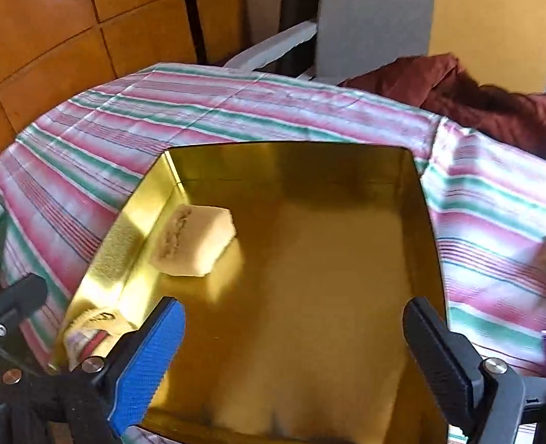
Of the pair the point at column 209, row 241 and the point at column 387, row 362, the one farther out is the point at column 209, row 241.
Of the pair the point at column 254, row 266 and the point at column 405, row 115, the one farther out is the point at column 405, row 115.
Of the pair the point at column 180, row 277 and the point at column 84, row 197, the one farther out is the point at column 84, row 197.
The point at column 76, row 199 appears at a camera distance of forty centimetres.
